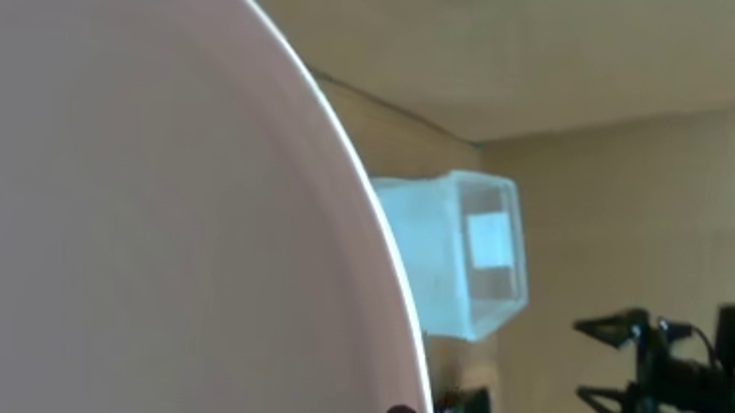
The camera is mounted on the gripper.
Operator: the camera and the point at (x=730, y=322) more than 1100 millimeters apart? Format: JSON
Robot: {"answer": false}
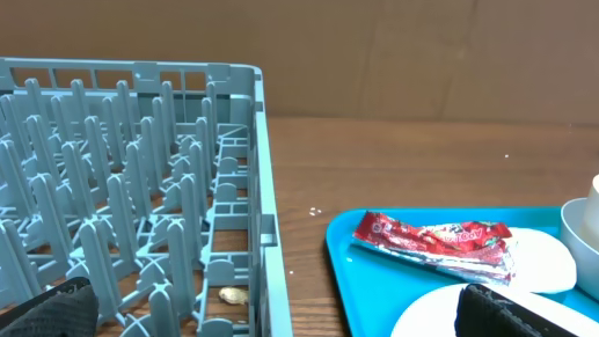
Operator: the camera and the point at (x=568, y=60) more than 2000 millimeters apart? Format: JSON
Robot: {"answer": false}
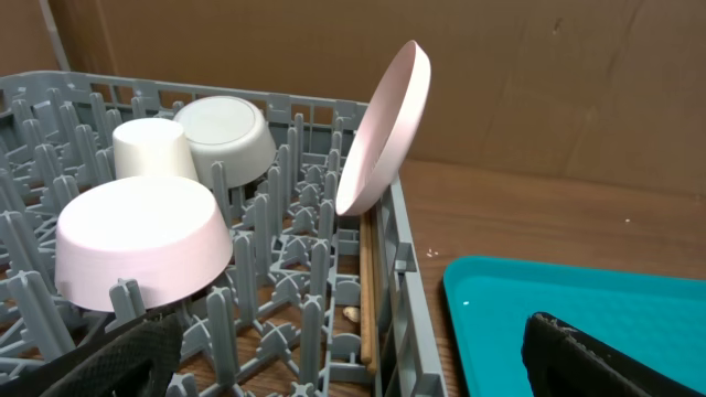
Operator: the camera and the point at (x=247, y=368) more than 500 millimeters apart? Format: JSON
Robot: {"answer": false}
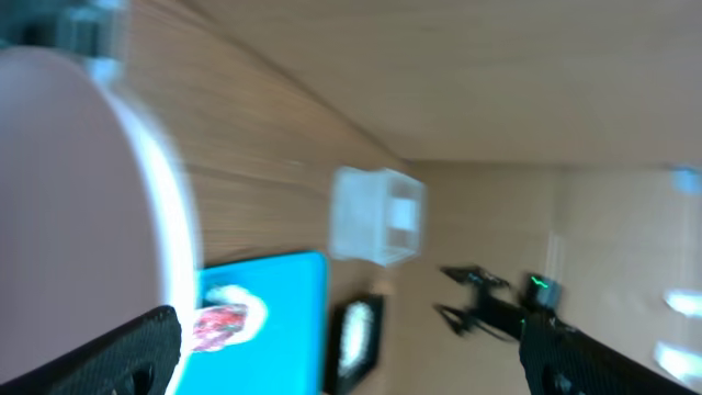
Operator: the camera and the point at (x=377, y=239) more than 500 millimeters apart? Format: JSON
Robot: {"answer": true}
